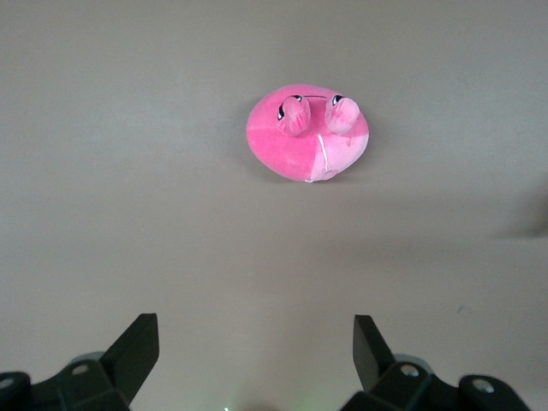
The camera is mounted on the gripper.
(1) What's the left-right separation from the fingertips to the pink toy? Reply in plain English.
Solution: I'd say 0.052 metres right.
(2) Camera-to-pink toy range? Reply in plain English.
Solution: About 0.464 metres.
(3) Which way, up or down in its own camera frame, should the end effector shift to point directly at the pink toy? Reply in plain English.
Solution: It has to go up to point at the pink toy.
